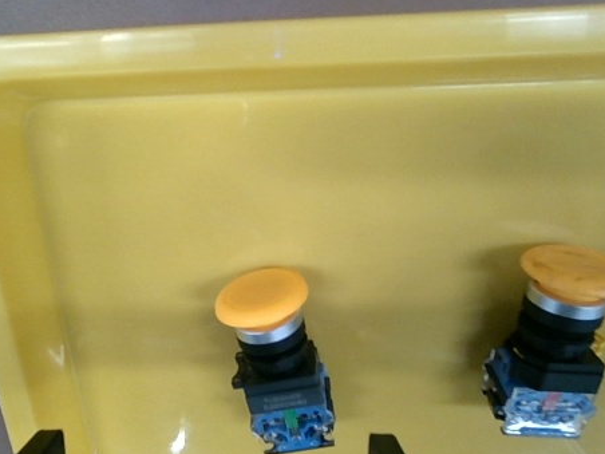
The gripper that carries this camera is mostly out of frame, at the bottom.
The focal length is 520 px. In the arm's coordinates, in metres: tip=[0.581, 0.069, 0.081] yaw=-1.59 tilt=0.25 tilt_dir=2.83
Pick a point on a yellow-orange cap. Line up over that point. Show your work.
Yellow-orange cap: at (263, 299)
Where the gripper would land: (238, 354)
Offset right in the picture ≈ 0.010 m
Offset up in the picture ≈ 0.024 m
Picture right, in the arm's axes = (cos(yaw), sin(yaw)) = (cos(-1.59), sin(-1.59)) = (-0.019, -1.000)
Picture up, in the arm's axes = (-sin(yaw), cos(yaw)) = (1.000, -0.019)
Move = offset right × picture right + offset up × picture up = 0.010 × (-0.019, -1.000) + 0.024 × (1.000, -0.019) = (0.024, -0.010) m
Target = tip + move = (0.581, 0.069) + (0.024, -0.010) = (0.605, 0.059) m
Length of the move = √(0.024² + (-0.010)²) = 0.026 m
Already lined up (within 0.02 m)? 0.026 ≥ 0.02, so no
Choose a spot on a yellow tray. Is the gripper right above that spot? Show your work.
Yellow tray: at (384, 156)
Where the gripper would land: (238, 354)
Offset right in the picture ≈ 0.059 m
Offset up in the picture ≈ 0.078 m
Picture right, in the arm's axes = (cos(yaw), sin(yaw)) = (cos(-1.59), sin(-1.59)) = (-0.019, -1.000)
Picture up, in the arm's axes = (-sin(yaw), cos(yaw)) = (1.000, -0.019)
Move = offset right × picture right + offset up × picture up = 0.059 × (-0.019, -1.000) + 0.078 × (1.000, -0.019) = (0.077, -0.060) m
Target = tip + move = (0.581, 0.069) + (0.077, -0.060) = (0.658, 0.009) m
Length of the move = √(0.077² + (-0.060)²) = 0.098 m
Lined up (within 0.02 m)? 0.098 ≥ 0.02, so no
